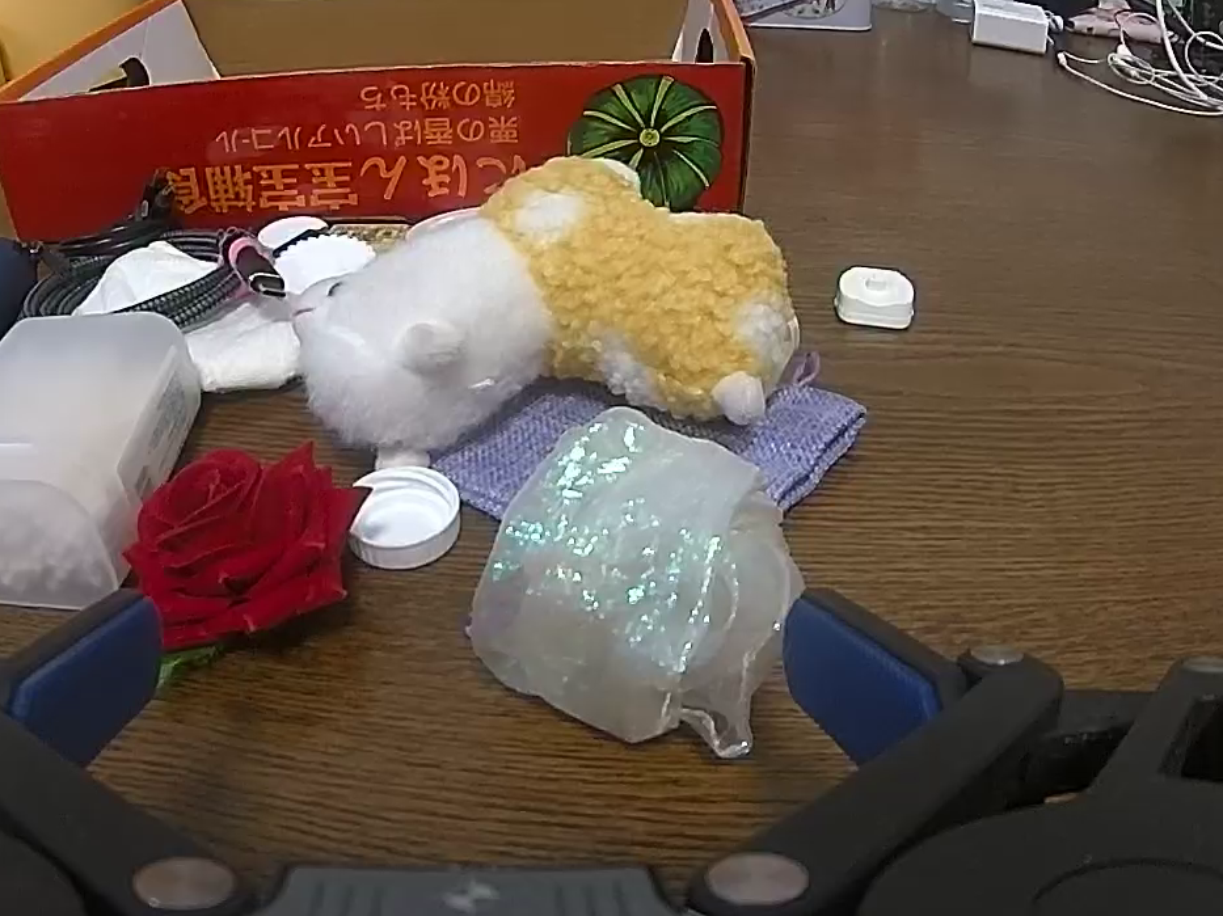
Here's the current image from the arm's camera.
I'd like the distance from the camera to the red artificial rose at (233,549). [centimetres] It's 21.0 centimetres away.
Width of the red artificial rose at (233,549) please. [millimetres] Close to 56 millimetres.
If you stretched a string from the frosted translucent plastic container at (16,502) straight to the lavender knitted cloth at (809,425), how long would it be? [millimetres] It's about 207 millimetres.
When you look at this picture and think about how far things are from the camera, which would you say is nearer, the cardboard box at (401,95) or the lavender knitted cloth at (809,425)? The lavender knitted cloth, it seems.
